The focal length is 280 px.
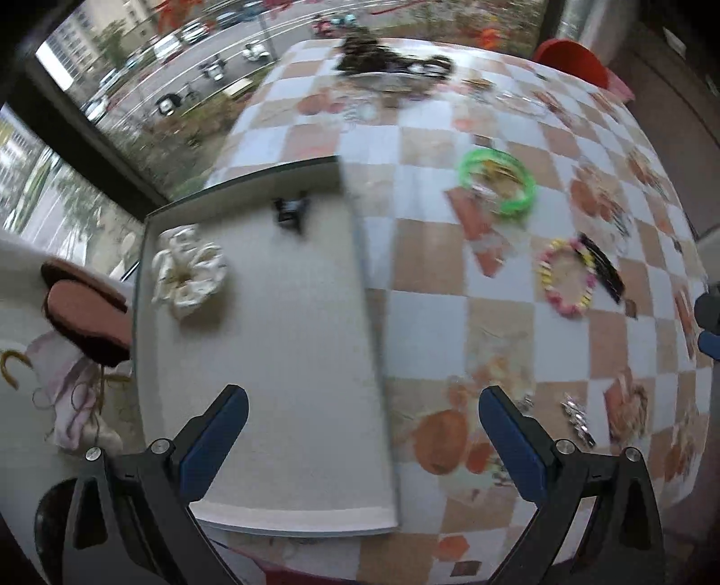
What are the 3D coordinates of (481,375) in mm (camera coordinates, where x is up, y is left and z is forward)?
(-53, -92, 198)

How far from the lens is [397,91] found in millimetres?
264

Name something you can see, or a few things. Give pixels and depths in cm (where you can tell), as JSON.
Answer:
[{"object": "black hair clip card", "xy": [603, 267]}, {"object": "white dotted scrunchie", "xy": [186, 274], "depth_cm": 20.8}, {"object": "shallow grey tray", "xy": [300, 315], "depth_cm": 21.5}, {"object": "green bangle", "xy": [499, 184]}]

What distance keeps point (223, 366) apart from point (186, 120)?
2.226 m

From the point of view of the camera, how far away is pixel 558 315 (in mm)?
203

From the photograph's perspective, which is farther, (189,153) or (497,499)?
(189,153)

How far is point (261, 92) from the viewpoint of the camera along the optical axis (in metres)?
0.309

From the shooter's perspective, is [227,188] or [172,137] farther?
[172,137]

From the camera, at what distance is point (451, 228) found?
23.0 cm

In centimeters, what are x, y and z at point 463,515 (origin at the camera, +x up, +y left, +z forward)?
(-17.0, -8.2, 16.9)

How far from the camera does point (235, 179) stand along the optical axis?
216 millimetres

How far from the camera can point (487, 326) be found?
20.7cm

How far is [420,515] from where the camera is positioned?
0.569ft

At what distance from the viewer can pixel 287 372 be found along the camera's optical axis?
205mm

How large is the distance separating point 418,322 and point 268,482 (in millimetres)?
179

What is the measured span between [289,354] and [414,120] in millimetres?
289

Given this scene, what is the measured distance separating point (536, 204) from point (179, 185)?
5.666 feet

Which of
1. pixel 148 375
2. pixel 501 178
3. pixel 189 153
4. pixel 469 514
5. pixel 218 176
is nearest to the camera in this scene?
pixel 469 514
